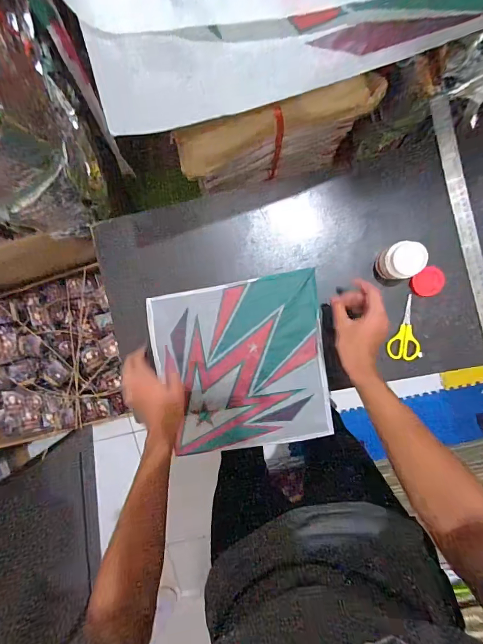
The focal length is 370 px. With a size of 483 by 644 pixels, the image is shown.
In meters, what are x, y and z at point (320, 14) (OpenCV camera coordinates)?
(0.074, -0.291, 0.370)

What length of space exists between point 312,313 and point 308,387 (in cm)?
13.7

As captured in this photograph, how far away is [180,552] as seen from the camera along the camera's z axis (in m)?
1.53

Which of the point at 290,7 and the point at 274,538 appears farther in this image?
the point at 274,538

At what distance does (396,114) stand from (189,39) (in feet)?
1.76

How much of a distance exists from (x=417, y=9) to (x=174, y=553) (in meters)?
1.79

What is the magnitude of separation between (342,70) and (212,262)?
1.237 ft

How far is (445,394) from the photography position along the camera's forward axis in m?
1.41

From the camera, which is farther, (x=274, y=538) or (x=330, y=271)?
(x=330, y=271)

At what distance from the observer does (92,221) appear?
714 mm

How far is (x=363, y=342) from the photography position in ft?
1.91

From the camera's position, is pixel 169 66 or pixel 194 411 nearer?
pixel 169 66

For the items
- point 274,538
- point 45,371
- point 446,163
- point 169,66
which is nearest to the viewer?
point 169,66

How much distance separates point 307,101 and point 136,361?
62.2cm

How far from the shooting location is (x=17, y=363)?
978mm

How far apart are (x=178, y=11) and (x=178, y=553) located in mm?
1762

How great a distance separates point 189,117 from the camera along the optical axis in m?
0.37

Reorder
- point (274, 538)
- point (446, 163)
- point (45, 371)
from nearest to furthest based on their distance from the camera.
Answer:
point (274, 538), point (446, 163), point (45, 371)

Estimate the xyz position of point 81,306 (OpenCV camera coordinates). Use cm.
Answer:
(-44.9, -4.2, 99.6)

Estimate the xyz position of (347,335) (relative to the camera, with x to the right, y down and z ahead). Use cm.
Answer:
(16.5, 2.3, 59.2)

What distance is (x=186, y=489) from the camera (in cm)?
165.5

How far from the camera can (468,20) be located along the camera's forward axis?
1.290ft

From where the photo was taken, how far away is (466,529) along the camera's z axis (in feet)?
1.38
